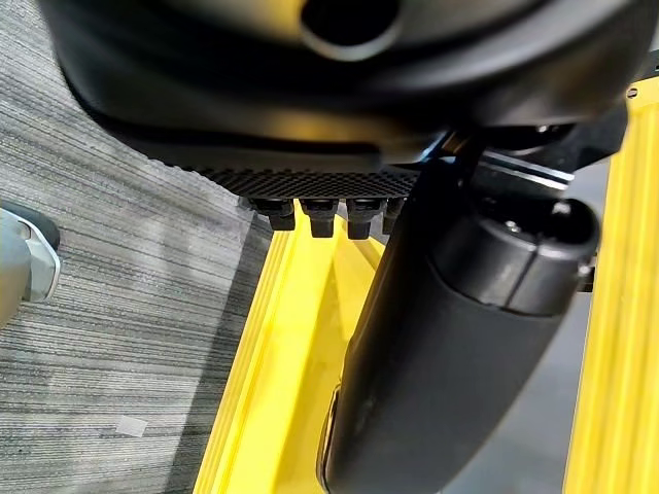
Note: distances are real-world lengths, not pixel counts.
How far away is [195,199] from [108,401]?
344mm

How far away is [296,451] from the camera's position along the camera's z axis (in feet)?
1.471

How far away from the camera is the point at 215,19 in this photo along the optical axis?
0.126ft

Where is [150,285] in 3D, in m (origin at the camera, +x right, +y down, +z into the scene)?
(-0.311, 0.046, 0.498)

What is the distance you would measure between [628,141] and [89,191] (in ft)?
2.022

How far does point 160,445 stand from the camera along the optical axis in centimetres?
51.4

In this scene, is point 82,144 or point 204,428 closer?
point 82,144

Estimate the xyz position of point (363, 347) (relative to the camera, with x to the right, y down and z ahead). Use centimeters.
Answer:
(0.5, 2.1, 7.2)

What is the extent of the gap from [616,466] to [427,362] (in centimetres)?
19.6

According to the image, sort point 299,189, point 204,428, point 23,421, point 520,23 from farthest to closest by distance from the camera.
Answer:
point 204,428, point 23,421, point 299,189, point 520,23

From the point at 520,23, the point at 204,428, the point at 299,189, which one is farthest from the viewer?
the point at 204,428

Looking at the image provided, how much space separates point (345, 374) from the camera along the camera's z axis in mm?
80

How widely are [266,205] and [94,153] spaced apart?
18.62 inches

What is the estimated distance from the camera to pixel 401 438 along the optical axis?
0.076m

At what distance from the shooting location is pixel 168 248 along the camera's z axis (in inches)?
20.04

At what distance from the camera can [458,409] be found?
69mm

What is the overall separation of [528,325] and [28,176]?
590mm

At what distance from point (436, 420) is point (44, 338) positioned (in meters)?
0.566

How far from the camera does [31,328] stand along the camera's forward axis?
0.413 meters

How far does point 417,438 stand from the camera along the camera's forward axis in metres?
0.075

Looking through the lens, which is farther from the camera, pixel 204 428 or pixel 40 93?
pixel 204 428

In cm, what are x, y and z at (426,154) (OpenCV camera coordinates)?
(1.6, -2.0, 6.0)

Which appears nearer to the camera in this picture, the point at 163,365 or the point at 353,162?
the point at 353,162
